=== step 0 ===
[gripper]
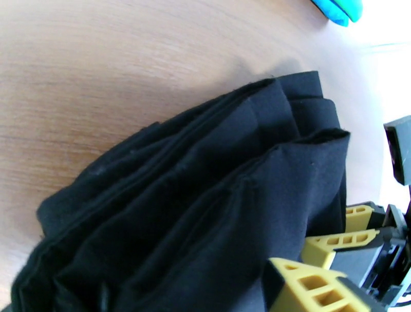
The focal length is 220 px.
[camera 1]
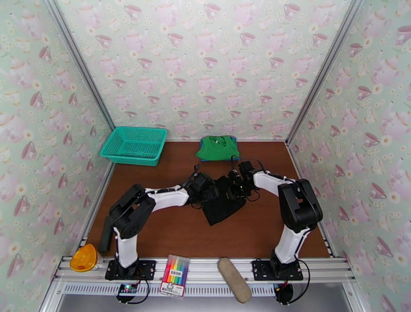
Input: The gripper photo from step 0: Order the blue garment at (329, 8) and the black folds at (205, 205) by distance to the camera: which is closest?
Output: the black folds
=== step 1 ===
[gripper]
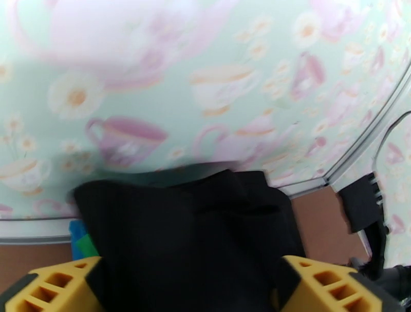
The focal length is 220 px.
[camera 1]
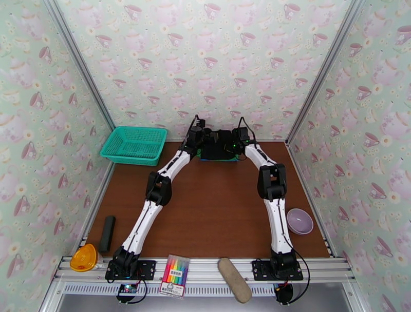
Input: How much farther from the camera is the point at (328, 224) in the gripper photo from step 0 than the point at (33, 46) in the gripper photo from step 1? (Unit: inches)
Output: 1.9in
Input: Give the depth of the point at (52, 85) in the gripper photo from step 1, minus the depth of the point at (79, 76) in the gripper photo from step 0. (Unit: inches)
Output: 1.0in
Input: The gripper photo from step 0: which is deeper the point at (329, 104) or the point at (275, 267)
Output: the point at (329, 104)
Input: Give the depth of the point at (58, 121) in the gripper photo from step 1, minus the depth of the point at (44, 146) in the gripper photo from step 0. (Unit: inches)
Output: 1.9in
